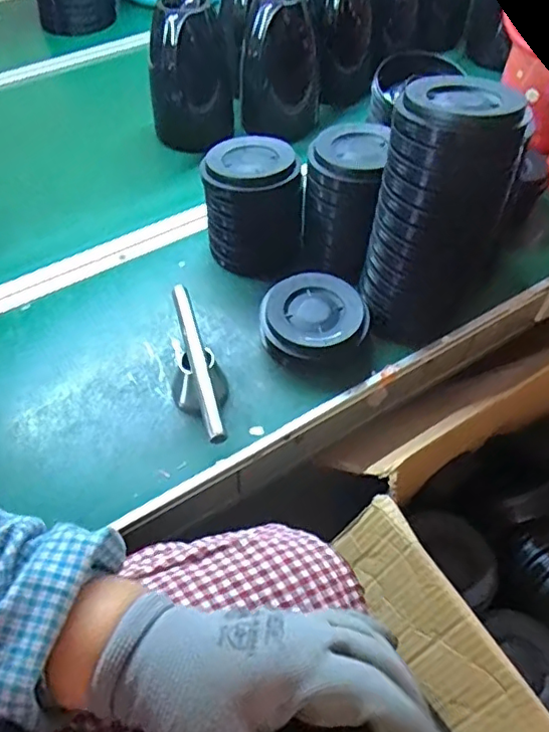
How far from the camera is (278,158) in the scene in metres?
0.718

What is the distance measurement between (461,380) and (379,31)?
61.0cm

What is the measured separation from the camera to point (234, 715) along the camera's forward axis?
0.247m

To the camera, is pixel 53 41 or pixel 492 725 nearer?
pixel 492 725

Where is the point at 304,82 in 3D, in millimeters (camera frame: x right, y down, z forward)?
(47, -454, 940)

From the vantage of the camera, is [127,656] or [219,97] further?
[219,97]

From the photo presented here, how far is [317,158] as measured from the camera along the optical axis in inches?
28.21

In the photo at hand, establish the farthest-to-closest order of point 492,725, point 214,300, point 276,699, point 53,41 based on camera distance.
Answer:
point 53,41
point 214,300
point 492,725
point 276,699

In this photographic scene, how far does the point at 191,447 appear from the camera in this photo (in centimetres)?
60.8

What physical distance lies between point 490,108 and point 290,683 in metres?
0.509

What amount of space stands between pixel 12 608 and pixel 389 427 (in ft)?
2.157

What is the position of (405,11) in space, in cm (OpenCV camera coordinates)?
(22.3, -60.3, 100.3)

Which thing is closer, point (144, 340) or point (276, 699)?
point (276, 699)

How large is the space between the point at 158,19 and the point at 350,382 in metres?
0.593

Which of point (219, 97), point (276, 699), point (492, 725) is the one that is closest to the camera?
point (276, 699)

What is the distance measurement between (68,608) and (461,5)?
4.183ft

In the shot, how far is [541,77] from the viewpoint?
0.895 m

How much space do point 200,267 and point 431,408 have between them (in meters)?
0.403

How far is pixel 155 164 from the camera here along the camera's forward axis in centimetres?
103.6

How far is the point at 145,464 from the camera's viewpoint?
1.954 feet

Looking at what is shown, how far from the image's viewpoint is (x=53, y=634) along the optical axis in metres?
0.259

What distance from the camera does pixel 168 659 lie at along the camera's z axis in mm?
264

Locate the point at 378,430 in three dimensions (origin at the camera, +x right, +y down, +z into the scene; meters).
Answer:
(0.146, 0.091, 0.841)
